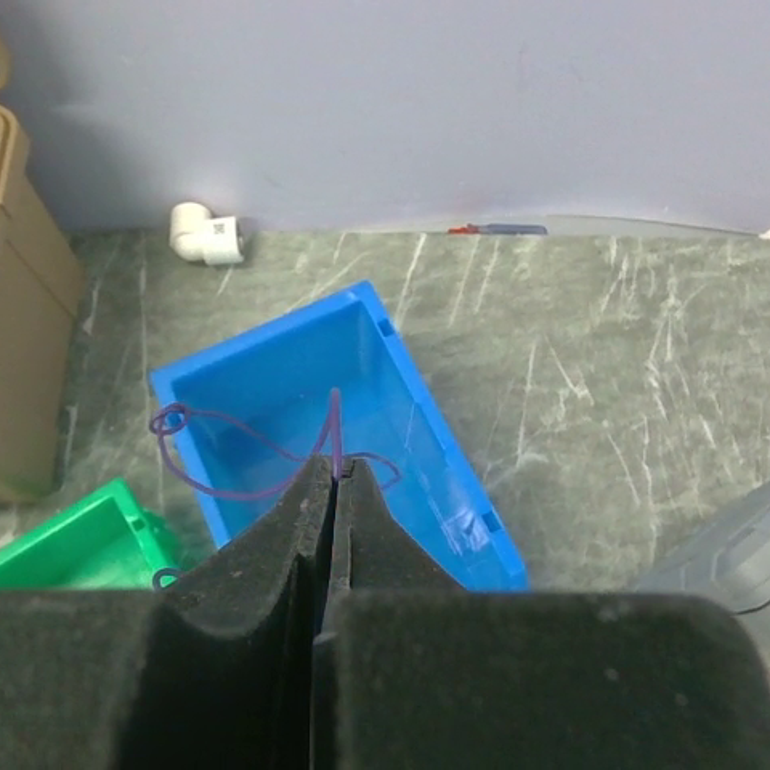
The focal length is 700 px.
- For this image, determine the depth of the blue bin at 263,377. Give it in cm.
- 48.1 centimetres
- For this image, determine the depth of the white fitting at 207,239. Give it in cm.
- 55.9 centimetres
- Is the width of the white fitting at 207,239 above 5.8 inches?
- No
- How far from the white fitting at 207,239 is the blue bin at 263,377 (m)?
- 0.147 metres
